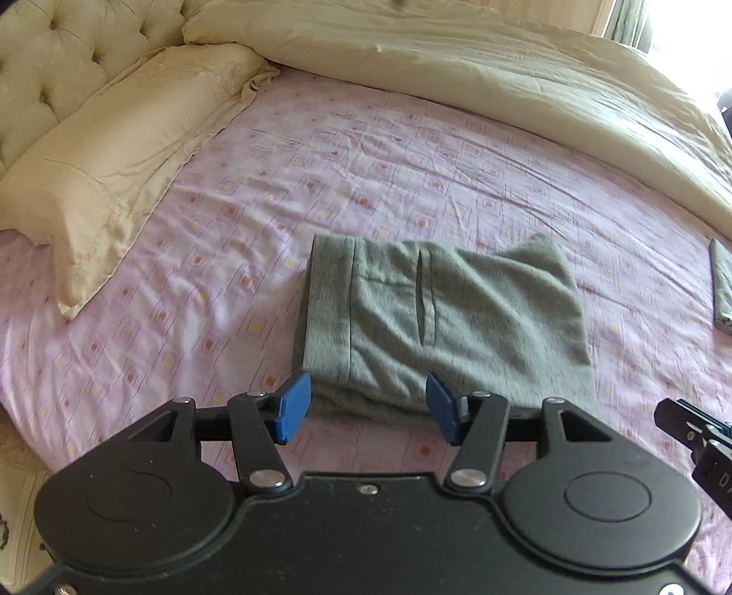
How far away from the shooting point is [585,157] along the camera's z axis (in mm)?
540

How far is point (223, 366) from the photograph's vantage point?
1.050 feet

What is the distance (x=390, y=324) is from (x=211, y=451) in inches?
8.17

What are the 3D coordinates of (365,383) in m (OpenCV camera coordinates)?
(-0.003, 0.067, 0.272)

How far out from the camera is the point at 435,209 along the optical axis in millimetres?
436

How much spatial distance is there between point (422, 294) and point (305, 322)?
113 millimetres

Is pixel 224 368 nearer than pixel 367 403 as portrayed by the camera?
No

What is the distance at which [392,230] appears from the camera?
411mm

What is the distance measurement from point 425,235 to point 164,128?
0.47 meters

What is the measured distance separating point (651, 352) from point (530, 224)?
0.25 metres

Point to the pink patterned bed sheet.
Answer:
(320, 182)

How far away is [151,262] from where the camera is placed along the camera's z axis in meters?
0.38

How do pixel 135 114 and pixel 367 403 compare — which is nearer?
pixel 367 403

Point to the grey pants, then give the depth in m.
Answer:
(439, 316), 0.311 m

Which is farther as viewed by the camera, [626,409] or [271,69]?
[271,69]

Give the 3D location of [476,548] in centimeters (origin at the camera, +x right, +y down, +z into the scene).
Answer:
(1.8, 4.0, 4.3)

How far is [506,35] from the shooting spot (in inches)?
28.37

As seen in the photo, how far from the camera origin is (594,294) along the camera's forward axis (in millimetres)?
381

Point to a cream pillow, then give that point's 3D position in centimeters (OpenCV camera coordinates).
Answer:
(105, 156), at (-39.7, -21.7, 36.7)

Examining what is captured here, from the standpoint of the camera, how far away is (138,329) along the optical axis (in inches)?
13.20
